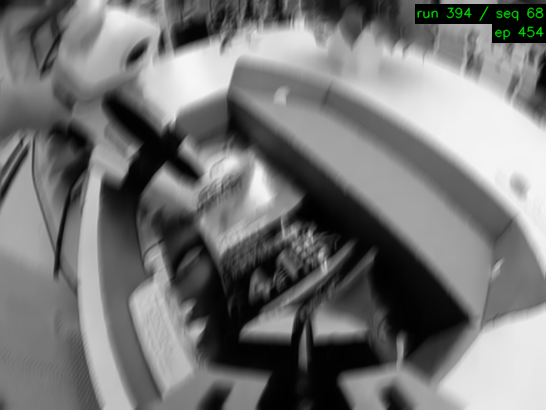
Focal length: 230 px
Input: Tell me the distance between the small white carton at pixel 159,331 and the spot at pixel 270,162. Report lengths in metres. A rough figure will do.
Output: Roughly 0.16 m.
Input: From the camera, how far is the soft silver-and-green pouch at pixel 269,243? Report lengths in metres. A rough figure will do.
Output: Roughly 0.15 m.
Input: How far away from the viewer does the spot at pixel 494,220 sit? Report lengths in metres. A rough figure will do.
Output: Roughly 0.15 m.
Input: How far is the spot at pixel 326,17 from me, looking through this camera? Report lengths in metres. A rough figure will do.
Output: Roughly 0.37 m.
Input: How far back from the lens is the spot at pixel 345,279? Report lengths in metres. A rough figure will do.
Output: Roughly 0.12 m.
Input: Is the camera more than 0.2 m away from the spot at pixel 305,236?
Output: No.
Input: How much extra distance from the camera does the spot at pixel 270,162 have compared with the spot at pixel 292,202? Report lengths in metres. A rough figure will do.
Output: Roughly 0.04 m.
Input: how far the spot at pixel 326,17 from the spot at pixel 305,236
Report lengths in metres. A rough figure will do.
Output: Roughly 0.49 m.
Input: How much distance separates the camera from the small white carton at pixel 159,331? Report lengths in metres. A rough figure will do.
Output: Roughly 0.11 m.
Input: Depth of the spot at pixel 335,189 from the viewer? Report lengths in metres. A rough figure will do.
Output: Roughly 0.13 m.
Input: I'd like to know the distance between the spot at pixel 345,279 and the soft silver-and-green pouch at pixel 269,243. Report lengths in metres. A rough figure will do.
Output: Roughly 0.05 m.
